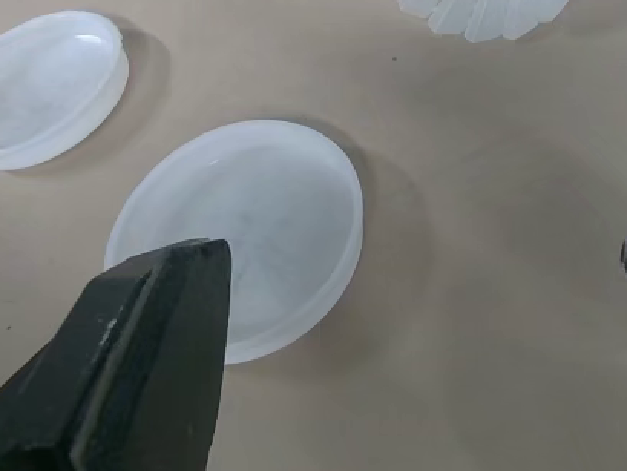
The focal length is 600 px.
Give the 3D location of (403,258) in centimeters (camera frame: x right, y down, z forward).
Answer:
(2.0, 0.5, 13.4)

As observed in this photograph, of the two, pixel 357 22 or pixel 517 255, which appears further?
pixel 357 22

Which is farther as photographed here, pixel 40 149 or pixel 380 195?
pixel 40 149

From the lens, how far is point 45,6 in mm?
238

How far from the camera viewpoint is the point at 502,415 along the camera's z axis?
10.7 centimetres

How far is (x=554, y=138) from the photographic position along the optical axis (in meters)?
0.137

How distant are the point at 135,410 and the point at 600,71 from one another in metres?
0.132

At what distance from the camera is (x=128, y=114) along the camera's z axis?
192 mm

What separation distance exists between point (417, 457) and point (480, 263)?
0.138 ft

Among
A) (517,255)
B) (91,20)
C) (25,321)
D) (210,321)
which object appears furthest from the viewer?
(91,20)

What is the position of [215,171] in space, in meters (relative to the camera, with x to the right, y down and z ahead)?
(-0.026, -0.017, 0.163)

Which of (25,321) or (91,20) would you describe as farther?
(91,20)

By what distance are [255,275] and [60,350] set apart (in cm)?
7.7

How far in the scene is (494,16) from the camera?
16.1 centimetres

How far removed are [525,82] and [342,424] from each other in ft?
0.311

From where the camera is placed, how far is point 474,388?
4.44 inches

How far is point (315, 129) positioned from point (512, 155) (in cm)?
5.4

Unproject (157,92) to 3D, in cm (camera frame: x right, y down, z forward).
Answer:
(-4.9, -4.5, 19.2)

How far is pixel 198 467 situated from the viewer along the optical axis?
7.9 cm

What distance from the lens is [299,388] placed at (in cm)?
12.4

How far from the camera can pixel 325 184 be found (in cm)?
14.7

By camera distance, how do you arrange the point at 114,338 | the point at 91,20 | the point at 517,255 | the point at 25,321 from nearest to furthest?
the point at 114,338 < the point at 517,255 < the point at 25,321 < the point at 91,20
